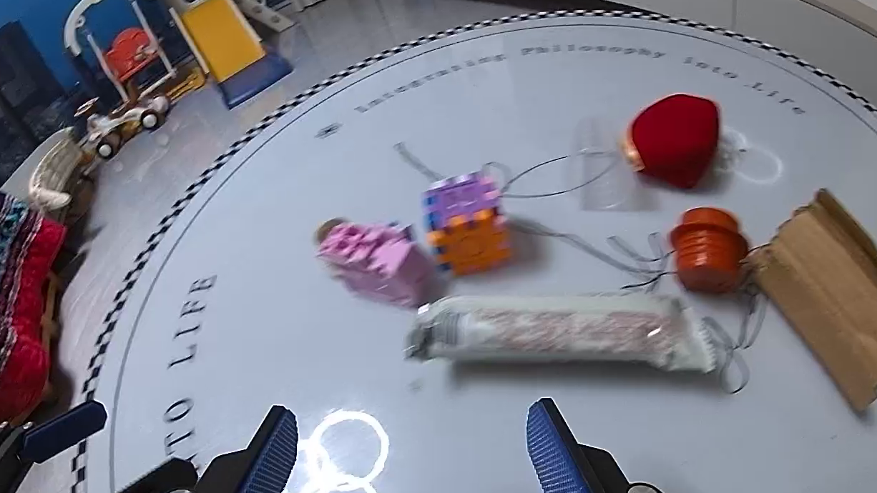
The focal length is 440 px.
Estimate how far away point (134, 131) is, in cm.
222.6
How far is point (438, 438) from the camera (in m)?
0.194
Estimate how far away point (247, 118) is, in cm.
164.5
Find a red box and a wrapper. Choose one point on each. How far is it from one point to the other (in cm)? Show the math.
Red box: at (673, 141), depth ~ 22.0 cm
Wrapper: at (561, 334), depth ~ 17.3 cm
Difference across the image ~ 14.8 cm
Depth difference = 22.0 - 17.3 = 4.7 cm
Straight-line distance = sqrt(difference across the image**2 + depth difference**2) = sqrt(14.8**2 + 4.7**2) = 15.5 cm
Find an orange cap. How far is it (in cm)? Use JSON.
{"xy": [708, 248], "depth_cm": 16.9}
